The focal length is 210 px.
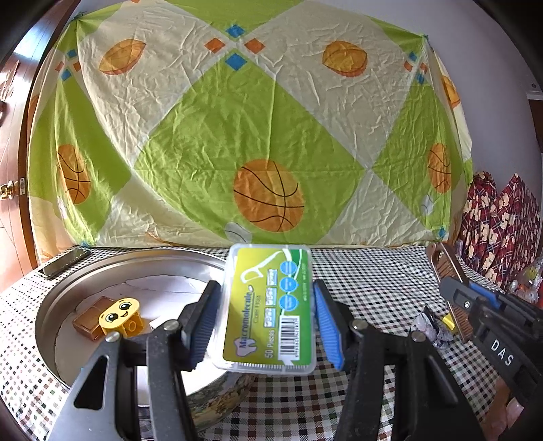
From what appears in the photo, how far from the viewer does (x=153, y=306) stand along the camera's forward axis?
0.251m

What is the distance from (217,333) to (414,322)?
0.257 metres

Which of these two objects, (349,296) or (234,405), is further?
(349,296)

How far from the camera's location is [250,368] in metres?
0.081

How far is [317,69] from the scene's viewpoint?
1.186 feet

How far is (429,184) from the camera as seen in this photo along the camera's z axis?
1.556 ft

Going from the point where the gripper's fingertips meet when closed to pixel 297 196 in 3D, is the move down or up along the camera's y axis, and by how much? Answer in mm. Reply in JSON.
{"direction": "up", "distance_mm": 111}

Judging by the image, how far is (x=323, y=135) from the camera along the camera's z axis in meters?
0.411

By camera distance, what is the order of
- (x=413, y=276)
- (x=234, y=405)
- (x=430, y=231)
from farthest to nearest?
(x=430, y=231) > (x=413, y=276) > (x=234, y=405)

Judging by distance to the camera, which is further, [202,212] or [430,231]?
[430,231]

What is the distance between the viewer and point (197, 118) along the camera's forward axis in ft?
1.194

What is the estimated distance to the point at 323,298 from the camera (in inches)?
3.84

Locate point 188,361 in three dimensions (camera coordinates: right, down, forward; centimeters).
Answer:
(-3.0, 5.1, 6.6)

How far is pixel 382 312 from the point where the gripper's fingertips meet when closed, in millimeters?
242

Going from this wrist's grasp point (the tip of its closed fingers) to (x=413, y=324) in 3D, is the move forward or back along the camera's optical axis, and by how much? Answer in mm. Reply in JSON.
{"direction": "forward", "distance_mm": 76}

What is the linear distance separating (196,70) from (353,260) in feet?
1.848

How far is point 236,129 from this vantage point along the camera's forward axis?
38.5 cm

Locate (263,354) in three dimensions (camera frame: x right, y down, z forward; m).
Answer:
(-0.001, 0.058, 0.086)

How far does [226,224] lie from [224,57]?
0.389 meters

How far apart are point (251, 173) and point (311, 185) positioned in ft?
0.436

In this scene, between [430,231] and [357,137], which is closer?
[357,137]

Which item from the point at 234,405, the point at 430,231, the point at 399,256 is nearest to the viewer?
the point at 234,405

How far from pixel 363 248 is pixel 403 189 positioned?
0.200 m

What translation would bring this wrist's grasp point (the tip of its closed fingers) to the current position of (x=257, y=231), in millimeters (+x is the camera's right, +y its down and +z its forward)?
(-18, -37, 341)

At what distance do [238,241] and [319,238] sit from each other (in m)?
0.195

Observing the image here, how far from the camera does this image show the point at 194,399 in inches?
3.53

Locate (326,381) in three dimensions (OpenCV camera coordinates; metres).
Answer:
(0.061, 0.149, 0.161)
